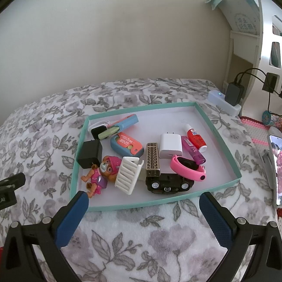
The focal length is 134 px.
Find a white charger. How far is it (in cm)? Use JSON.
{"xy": [170, 146], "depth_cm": 23.5}
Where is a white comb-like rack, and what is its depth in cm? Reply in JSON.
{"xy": [128, 174], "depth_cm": 18.9}
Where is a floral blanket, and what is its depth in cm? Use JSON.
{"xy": [38, 135], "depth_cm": 35.1}
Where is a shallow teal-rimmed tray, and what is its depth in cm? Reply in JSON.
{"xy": [230, 156], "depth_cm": 21.6}
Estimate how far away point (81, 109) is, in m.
0.40
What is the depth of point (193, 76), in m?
0.52
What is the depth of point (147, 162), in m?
0.21
